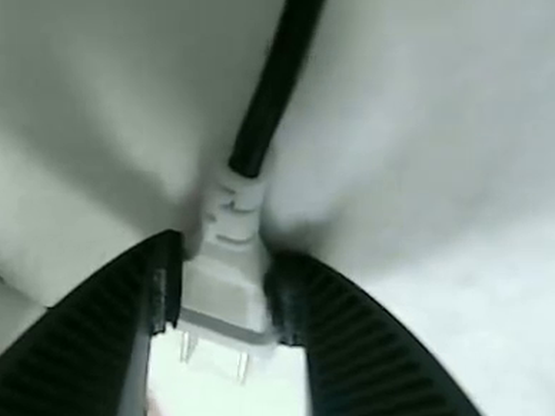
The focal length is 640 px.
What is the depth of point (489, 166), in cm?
9.2
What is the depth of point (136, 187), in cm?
11.5
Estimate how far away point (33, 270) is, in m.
0.14
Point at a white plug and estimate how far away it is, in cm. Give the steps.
Pixel: (225, 306)
Endpoints: (183, 278), (265, 272)
Apparent size = sqrt((265 - 183)**2 + (278 - 272)**2) = 82 px
Actual size ~ 1.6 cm
Distance = focal length * actual size / apparent size = 640 * 1.6 / 82 = 12.5 cm
